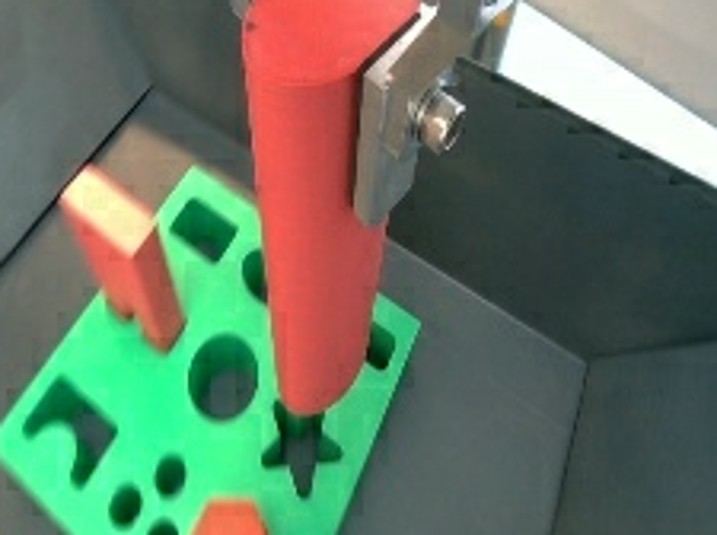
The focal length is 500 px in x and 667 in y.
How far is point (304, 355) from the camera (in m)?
0.199
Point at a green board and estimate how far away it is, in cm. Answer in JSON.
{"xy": [122, 444], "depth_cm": 34.6}
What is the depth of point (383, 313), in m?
0.394
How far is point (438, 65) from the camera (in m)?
0.114
